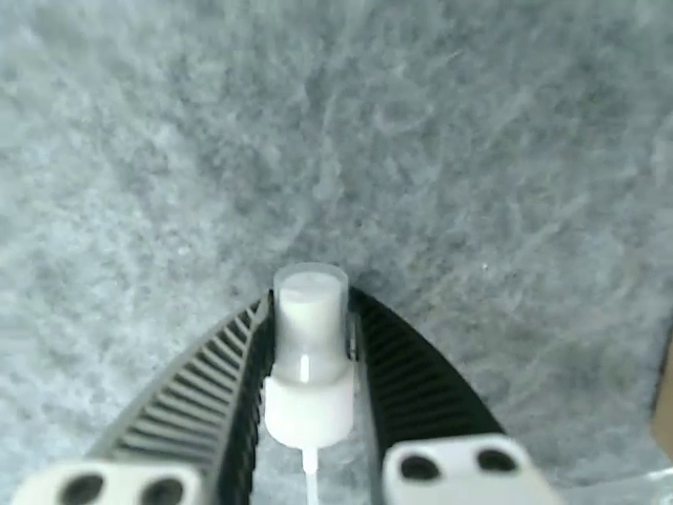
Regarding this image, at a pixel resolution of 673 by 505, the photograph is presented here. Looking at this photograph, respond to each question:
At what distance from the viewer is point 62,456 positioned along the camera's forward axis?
151mm

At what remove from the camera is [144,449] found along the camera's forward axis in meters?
0.080

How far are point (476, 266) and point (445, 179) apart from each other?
0.086 feet

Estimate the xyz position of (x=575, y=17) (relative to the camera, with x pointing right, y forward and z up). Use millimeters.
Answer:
(50, 97, 47)

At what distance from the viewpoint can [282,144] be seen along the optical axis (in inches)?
4.24

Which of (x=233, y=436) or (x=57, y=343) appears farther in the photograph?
(x=57, y=343)

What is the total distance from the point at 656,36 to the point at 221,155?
9.6 cm

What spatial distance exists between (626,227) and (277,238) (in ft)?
0.288

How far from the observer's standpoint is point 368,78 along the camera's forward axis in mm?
101

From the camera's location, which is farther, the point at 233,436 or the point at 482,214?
the point at 482,214

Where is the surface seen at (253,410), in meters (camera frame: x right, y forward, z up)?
(-0.015, 0.099, -0.033)

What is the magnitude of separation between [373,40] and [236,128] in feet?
0.114

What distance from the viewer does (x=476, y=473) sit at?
73 mm

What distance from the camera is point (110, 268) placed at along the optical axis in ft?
0.398

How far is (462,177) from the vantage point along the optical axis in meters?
0.114

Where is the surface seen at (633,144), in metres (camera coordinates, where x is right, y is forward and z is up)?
(0.071, 0.111, 0.024)

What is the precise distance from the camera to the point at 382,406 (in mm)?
91

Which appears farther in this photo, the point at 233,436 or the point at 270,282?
the point at 270,282

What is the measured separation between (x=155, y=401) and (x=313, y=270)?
4.8 cm

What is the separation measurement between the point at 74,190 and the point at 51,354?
0.169 ft

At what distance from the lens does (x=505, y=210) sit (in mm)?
118
